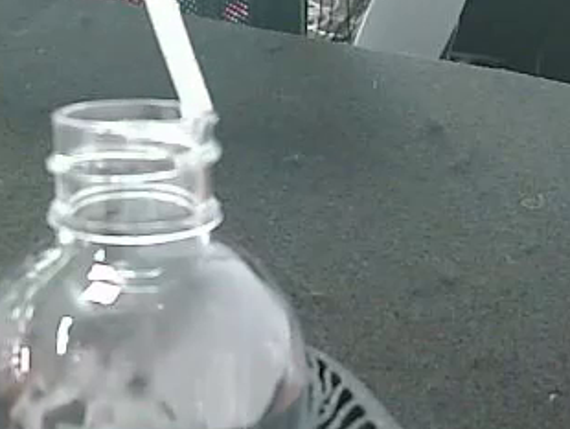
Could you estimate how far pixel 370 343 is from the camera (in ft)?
0.973

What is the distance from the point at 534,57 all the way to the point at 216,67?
4.830ft

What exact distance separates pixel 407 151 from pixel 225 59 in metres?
0.117

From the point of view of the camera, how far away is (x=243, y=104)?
1.336 ft

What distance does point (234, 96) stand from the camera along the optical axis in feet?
1.357

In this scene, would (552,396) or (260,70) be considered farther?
(260,70)

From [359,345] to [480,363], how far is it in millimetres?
40

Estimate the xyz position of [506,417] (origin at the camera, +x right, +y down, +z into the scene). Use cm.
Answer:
(7.0, 6.4, 27.6)

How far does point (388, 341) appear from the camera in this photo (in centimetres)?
29.8

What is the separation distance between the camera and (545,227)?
13.64 inches

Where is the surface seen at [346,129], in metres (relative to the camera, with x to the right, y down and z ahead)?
(0.028, -0.039, 0.391)

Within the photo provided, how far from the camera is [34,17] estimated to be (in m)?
0.489

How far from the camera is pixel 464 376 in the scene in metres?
0.287

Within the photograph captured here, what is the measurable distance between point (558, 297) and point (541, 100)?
0.434ft

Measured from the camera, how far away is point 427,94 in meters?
0.416

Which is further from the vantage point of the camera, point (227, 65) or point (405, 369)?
point (227, 65)

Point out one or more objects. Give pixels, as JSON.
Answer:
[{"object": "bottle", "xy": [131, 256]}]
